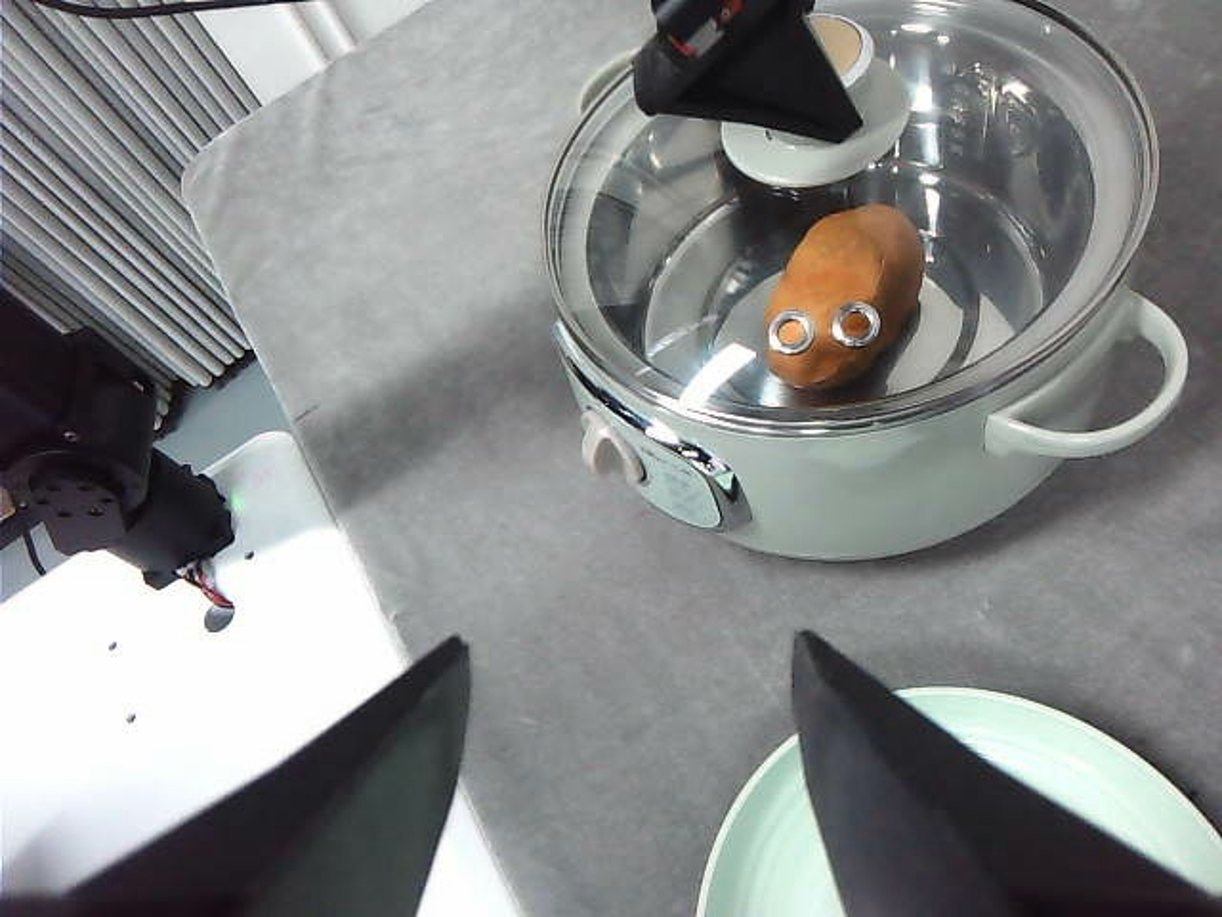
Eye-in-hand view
* **the oval orange-brown potato actual length:** 90 mm
* **the oval orange-brown potato width (real):** 61 mm
* **distance camera to the oval orange-brown potato:** 366 mm
